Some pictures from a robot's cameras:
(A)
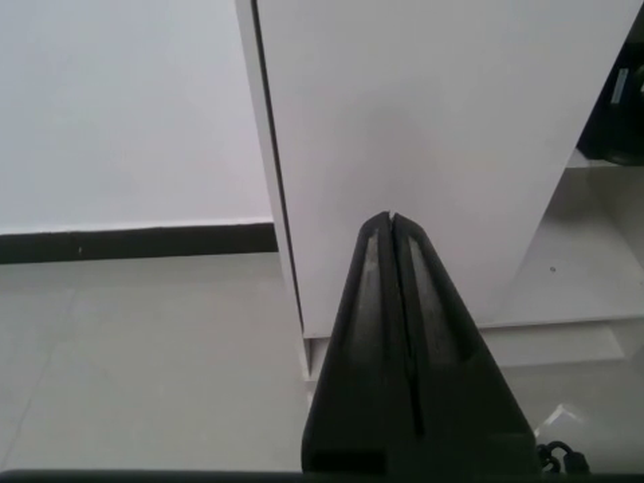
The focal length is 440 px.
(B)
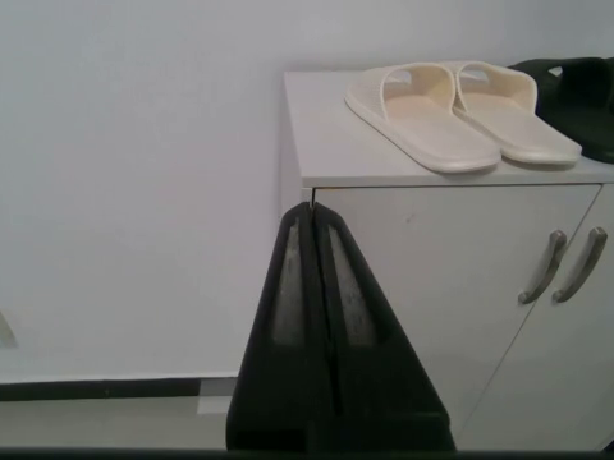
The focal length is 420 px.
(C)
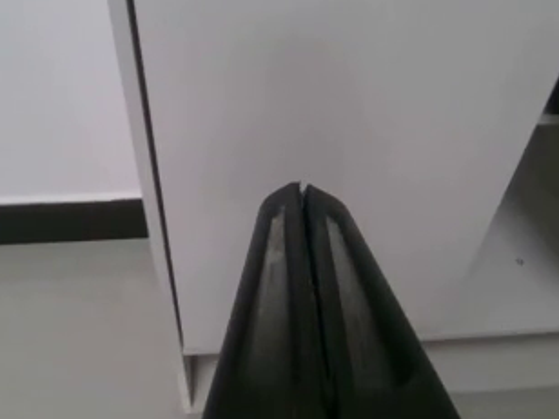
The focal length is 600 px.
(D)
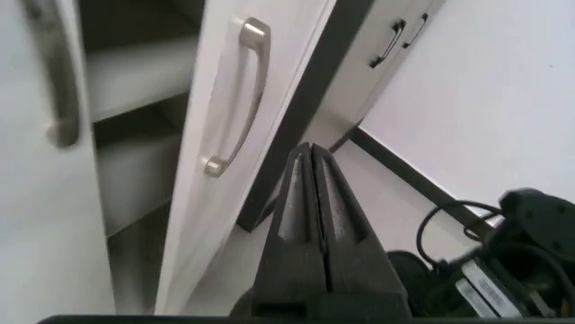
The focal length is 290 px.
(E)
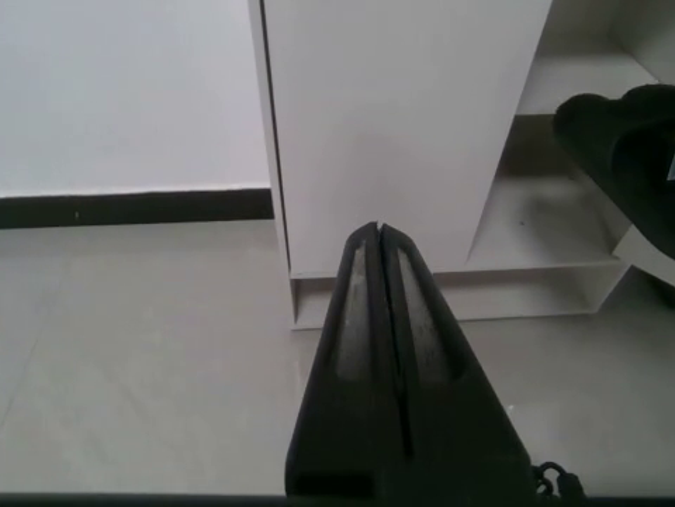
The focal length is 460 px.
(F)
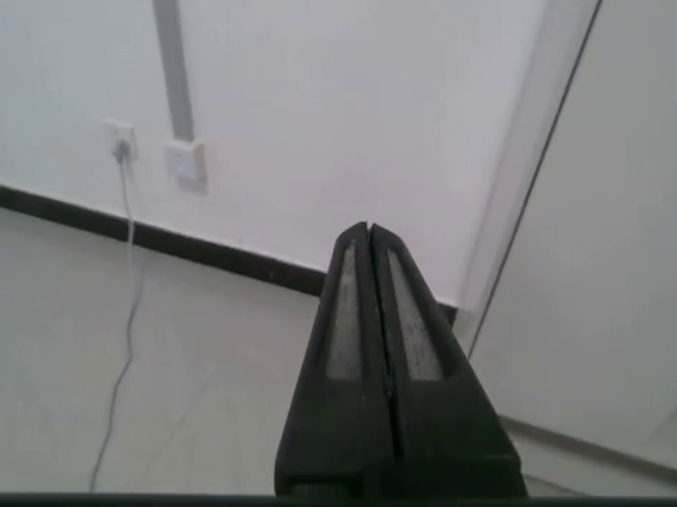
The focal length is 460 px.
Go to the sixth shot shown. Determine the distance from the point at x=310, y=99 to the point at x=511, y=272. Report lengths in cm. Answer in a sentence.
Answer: Measured in 3D, the distance from the point at x=310, y=99 to the point at x=511, y=272 is 37.0 centimetres.
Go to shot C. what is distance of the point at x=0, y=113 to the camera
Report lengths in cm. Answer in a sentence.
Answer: Relative to the camera, the point at x=0, y=113 sits at a depth of 53.9 centimetres.
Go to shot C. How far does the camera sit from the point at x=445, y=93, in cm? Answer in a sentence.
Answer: The estimated depth of the point at x=445, y=93 from the camera is 30.7 centimetres.
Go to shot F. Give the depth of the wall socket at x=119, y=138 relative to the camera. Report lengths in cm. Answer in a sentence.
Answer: The photo places the wall socket at x=119, y=138 at a depth of 77.3 centimetres.
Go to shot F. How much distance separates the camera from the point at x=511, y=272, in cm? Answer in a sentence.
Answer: From the lens, the point at x=511, y=272 is about 44.3 centimetres away.
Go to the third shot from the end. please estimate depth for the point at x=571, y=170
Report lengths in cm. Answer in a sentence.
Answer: The distance between the lens and the point at x=571, y=170 is 88.0 centimetres.
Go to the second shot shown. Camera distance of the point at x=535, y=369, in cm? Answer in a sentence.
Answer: Looking through the camera, the point at x=535, y=369 is about 47.7 centimetres away.
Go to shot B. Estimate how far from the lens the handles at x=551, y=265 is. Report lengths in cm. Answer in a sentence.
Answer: From where the picture was taken, the handles at x=551, y=265 are about 36.4 centimetres away.
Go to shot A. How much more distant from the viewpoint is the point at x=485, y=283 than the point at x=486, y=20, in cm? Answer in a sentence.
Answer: The depth gap between the point at x=486, y=20 and the farther point at x=485, y=283 is 17.7 centimetres.
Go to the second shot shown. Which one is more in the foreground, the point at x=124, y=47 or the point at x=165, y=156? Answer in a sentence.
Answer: When the point at x=124, y=47 and the point at x=165, y=156 are compared by distance to the camera, the closer is the point at x=124, y=47.
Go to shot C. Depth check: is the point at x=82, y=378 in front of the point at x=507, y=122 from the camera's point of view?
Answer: No.
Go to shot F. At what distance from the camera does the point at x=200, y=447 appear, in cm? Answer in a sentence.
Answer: Looking through the camera, the point at x=200, y=447 is about 63.7 centimetres away.
